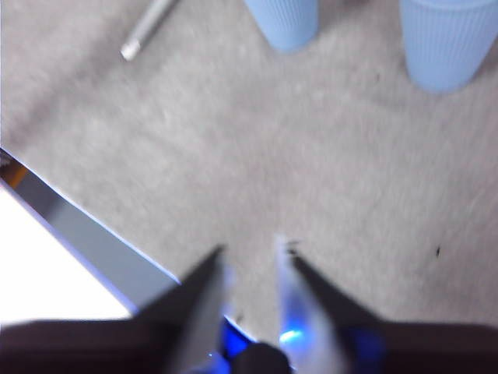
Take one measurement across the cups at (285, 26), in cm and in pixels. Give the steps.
Actual span: about 6.1 cm
Opposite edges: (257, 26), (317, 26)
Span in pixels = 317 - 257 = 60 px
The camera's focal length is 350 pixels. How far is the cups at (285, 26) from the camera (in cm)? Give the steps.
Depth = focal length * actual span / span in pixels = 350 * 6.1 / 60 = 35.6 cm
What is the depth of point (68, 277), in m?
0.361
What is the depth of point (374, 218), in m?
0.287
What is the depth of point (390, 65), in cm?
33.1
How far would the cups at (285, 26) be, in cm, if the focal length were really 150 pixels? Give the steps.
Depth = focal length * actual span / span in pixels = 150 * 6.1 / 60 = 15.2 cm
